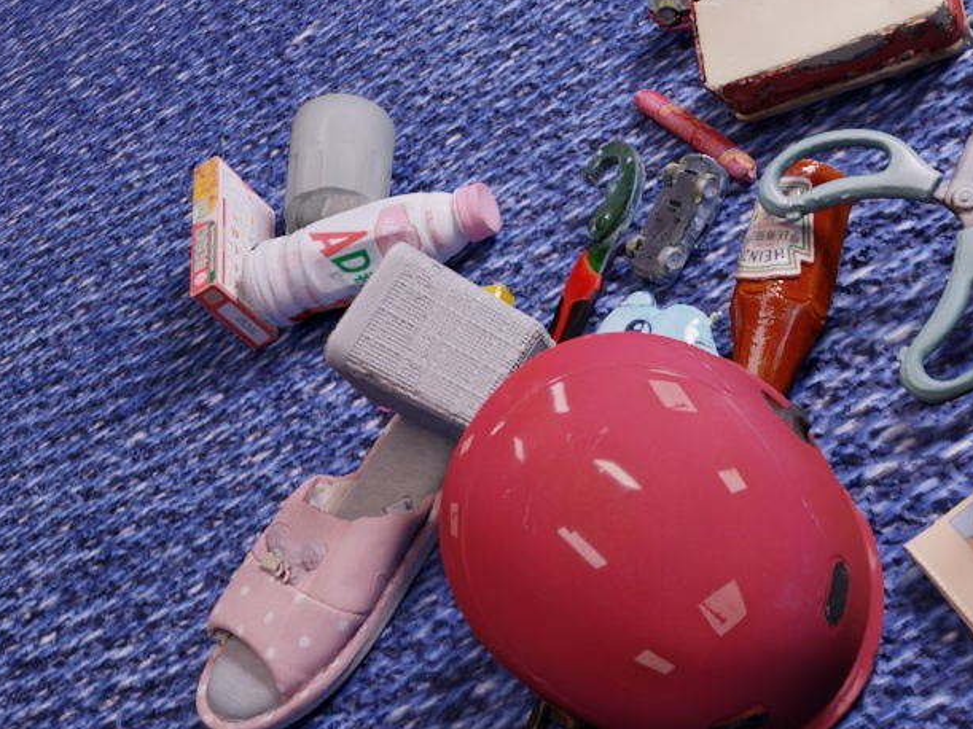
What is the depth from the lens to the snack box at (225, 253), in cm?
116.7
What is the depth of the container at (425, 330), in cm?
90.1
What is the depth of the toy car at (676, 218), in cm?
96.0
